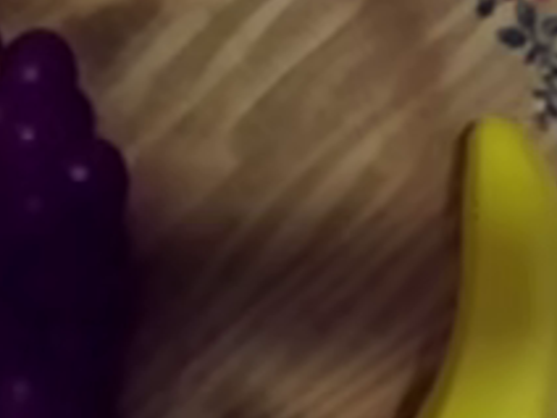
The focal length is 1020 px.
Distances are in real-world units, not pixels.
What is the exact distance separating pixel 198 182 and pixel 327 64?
47 millimetres

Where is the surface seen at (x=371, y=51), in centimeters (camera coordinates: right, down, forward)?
(2.5, -4.2, 26.8)

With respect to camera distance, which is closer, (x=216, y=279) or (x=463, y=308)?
(x=463, y=308)

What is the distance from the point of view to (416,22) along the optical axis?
0.263 meters

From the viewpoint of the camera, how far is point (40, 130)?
0.230 metres

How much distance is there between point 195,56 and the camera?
0.268 meters

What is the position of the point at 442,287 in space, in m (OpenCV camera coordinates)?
(0.045, 0.020, 0.272)

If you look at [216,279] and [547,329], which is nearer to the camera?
[547,329]

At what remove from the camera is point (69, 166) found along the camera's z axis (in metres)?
0.232

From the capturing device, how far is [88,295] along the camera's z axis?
23.2 cm

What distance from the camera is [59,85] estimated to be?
234mm

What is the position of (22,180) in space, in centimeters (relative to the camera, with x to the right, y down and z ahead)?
(-5.8, -0.7, 22.7)

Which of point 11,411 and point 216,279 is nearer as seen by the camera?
point 11,411

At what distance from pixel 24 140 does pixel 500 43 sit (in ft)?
0.408

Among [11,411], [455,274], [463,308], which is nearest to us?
[11,411]

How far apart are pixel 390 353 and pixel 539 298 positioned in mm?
56

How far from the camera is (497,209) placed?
240 millimetres

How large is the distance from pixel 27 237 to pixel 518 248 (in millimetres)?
114

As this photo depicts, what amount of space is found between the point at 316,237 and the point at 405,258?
0.025 meters

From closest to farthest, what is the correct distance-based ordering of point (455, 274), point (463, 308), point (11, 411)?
point (11, 411)
point (463, 308)
point (455, 274)

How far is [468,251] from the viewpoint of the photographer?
24.7cm

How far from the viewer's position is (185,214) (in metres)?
0.273

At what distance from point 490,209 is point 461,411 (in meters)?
0.048
